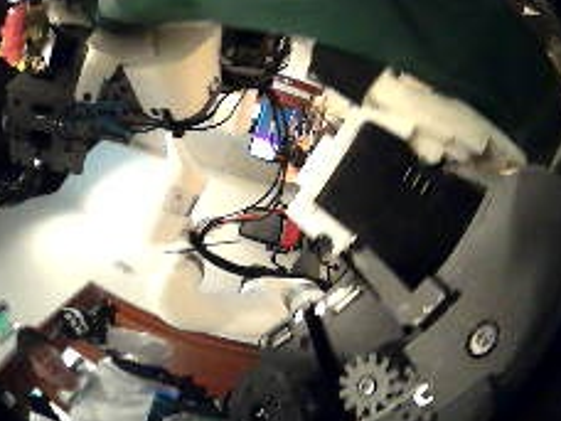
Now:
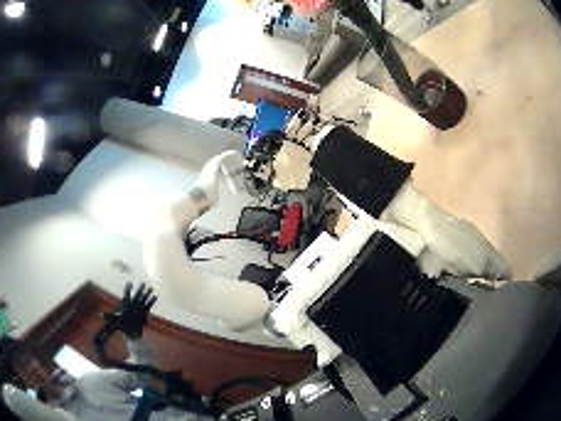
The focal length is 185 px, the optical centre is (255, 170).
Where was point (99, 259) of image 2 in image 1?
[101, 260]
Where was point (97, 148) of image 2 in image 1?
[96, 148]
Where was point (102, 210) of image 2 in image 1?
[102, 209]
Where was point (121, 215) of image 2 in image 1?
[122, 214]
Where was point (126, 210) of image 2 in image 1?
[127, 209]
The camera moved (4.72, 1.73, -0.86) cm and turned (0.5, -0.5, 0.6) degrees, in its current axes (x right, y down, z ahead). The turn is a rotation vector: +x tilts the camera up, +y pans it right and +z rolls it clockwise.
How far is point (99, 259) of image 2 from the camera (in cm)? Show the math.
Same point in image 1: (101, 260)
Lens distortion: too large to triangulate
Depth by eye ≈ 130.7 cm
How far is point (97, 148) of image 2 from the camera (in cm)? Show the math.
Same point in image 1: (96, 148)
Lens distortion: too large to triangulate
Depth by eye ≈ 240.3 cm
